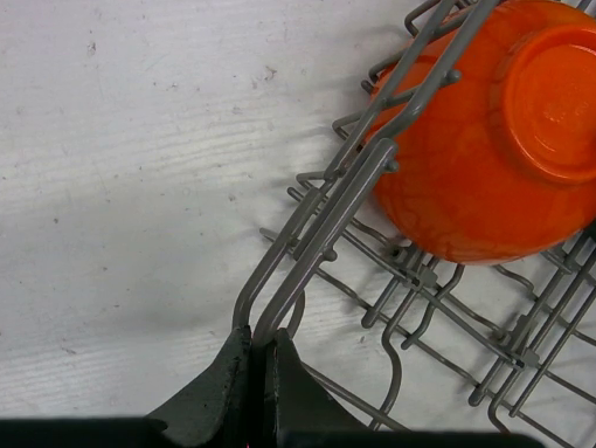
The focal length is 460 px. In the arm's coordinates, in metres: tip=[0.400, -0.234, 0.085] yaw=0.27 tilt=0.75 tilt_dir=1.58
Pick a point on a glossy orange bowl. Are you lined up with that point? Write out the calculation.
Glossy orange bowl: at (512, 162)
Spot straight below the gripper: (259, 358)
Gap right in the image: about 0.084 m
Gap up in the image: about 0.064 m
Image right, in the arm's axes = (cos(yaw), sin(yaw)) = (cos(0.27), sin(0.27)) = (0.964, 0.267)
Image up, in the arm's axes = (-sin(yaw), cos(yaw)) = (-0.267, 0.964)
Move = gap right * image right + gap up * image up = 0.084 * (0.964, 0.267) + 0.064 * (-0.267, 0.964) = (0.064, 0.084) m
Target = tip + move = (0.400, -0.234) + (0.064, 0.084) = (0.464, -0.150) m
Distance to move = sqrt(0.064^2 + 0.084^2) = 0.106 m
Lined up (within 0.02 m)? 0.106 >= 0.02, so no
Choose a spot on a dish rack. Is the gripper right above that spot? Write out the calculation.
Dish rack: at (522, 344)
Spot straight below the gripper: (259, 358)
Gap right in the image: about 0.164 m
Gap up in the image: about -0.023 m (measured in the arm's xy plane; from this camera angle, the point appears above the landing spot)
Image right, in the arm's axes = (cos(yaw), sin(yaw)) = (cos(0.27), sin(0.27)) = (0.964, 0.267)
Image up, in the arm's axes = (-sin(yaw), cos(yaw)) = (-0.267, 0.964)
Move = gap right * image right + gap up * image up = 0.164 * (0.964, 0.267) + (-0.023) * (-0.267, 0.964) = (0.164, 0.022) m
Target = tip + move = (0.400, -0.234) + (0.164, 0.022) = (0.564, -0.212) m
Distance to move = sqrt(0.164^2 + 0.022^2) = 0.165 m
Lined up (within 0.02 m)? 0.165 >= 0.02, so no
